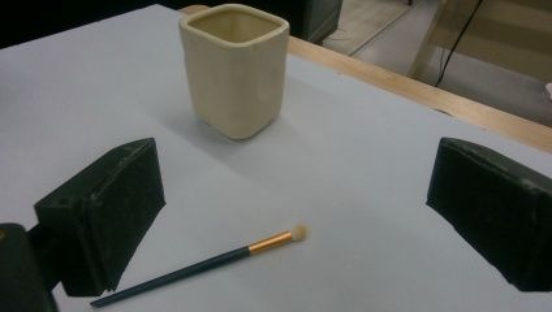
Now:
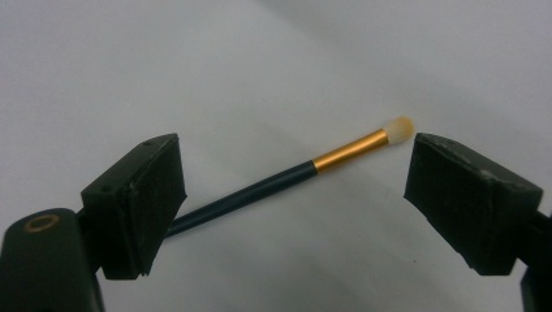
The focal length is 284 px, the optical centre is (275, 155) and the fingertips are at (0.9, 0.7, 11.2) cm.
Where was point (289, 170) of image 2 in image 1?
[229, 252]
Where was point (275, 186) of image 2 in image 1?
[220, 260]
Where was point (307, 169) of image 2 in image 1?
[243, 251]
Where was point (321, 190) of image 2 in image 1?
[252, 267]
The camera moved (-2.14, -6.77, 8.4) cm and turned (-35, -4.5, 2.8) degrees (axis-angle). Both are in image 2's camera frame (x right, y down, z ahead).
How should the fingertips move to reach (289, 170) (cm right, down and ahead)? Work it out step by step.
Same point in image 1: (229, 252)
Lens distortion: small
Corrected for the turn = (229, 252) rotated by (35, 4.5, -2.8) degrees = (253, 74)
Shift in y = 74 - 170 = -96 px
Pixels from centre = 74 - 155 = -81 px
Depth = (focal length * move down - pixels from centre * move ahead) / shift = (284 * (-6.77) - (-81) * 8.4) / (-96) = (-1922.68 - (-680.4)) / (-96) = -1242.28 / (-96) = 12.9 cm
Right of the camera = (x - centre x) * depth / focal length = (289 - 275) * 12.9 / 284 = 0.6 cm
Down from the camera = (y - centre y) * depth / focal length = (170 - 155) * 12.9 / 284 = 0.7 cm
Offset = (right, down, depth) - fingertips = (0.6, 0.7, 12.9) - (0.9, 0.7, 11.2) = (-0.3, 0.0, 1.7) cm
If I closed now, would that point be between the fingertips? no
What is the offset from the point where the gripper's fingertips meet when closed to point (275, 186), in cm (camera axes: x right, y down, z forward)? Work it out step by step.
Same point in image 1: (220, 260)
Lens distortion: small
Corrected for the turn = (220, 260) rotated by (35, 4.5, -2.8) degrees = (246, 82)
Shift in y = 82 - 186 = -104 px
Pixels from centre = 82 - 155 = -73 px
Depth = (focal length * move down - pixels from centre * move ahead) / shift = (284 * (-6.77) - (-73) * 8.4) / (-104) = (-1922.68 - (-613.2)) / (-104) = -1309.48 / (-104) = 12.6 cm
Right of the camera = (x - centre x) * depth / focal length = (275 - 275) * 12.6 / 284 = 0.0 cm
Down from the camera = (y - centre y) * depth / focal length = (186 - 155) * 12.6 / 284 = 1.4 cm
Offset = (right, down, depth) - fingertips = (0.0, 1.4, 12.6) - (0.9, 0.7, 11.2) = (-0.9, 0.7, 1.4) cm
If I closed now, would that point be between the fingertips? maybe
